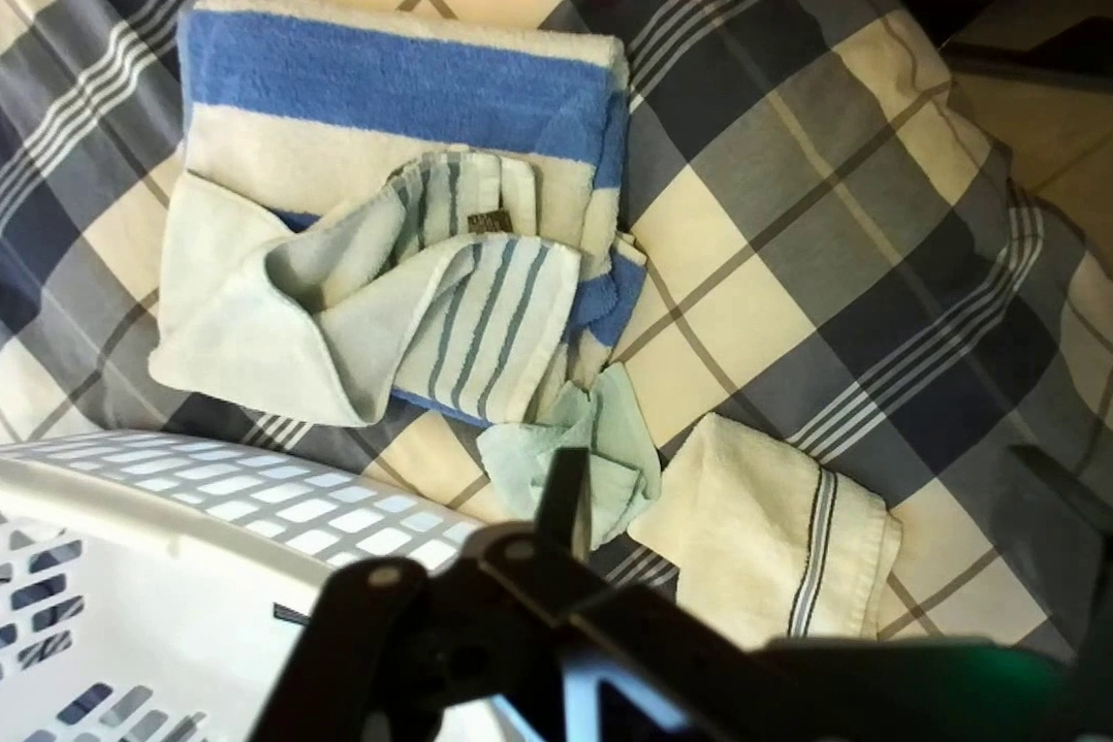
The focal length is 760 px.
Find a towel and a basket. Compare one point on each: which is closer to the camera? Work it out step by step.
Towel: at (780, 537), depth ≈ 60.0 cm
Basket: at (169, 537), depth ≈ 48.6 cm
Comparison: 48.6 < 60.0
Answer: basket
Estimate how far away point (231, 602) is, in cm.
78.8
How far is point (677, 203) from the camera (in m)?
0.59
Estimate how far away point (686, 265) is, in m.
0.59
